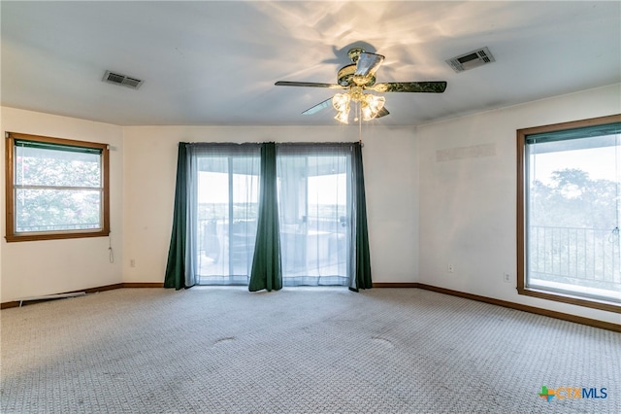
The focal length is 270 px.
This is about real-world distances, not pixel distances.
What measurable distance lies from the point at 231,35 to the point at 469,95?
257cm

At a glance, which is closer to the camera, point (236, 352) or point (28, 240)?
point (236, 352)

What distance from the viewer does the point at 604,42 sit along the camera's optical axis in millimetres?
2021

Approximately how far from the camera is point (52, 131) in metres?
3.64

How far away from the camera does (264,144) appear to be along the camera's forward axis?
409 cm

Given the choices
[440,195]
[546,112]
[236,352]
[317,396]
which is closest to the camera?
[317,396]

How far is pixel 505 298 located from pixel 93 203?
5.82 meters

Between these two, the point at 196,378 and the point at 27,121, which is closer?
the point at 196,378

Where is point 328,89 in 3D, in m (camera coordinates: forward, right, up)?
(2.81, 0.19, 1.21)

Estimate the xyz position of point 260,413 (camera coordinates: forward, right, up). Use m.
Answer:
(1.69, -0.31, -1.29)

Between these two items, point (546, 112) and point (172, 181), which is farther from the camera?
point (172, 181)

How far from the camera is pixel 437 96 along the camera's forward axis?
3064 mm

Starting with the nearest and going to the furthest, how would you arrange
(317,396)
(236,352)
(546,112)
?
(317,396), (236,352), (546,112)

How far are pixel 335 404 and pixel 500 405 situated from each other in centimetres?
106

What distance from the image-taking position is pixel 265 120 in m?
3.88

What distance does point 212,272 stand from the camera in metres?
4.19

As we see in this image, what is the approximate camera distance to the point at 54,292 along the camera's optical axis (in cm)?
364

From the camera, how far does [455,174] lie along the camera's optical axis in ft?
12.7

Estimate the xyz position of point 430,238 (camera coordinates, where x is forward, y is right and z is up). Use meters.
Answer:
(4.15, 1.83, -0.48)

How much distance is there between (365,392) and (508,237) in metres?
2.79

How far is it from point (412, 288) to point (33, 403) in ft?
13.7

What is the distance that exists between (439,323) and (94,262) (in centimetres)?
469

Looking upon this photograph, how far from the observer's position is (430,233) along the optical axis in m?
4.15
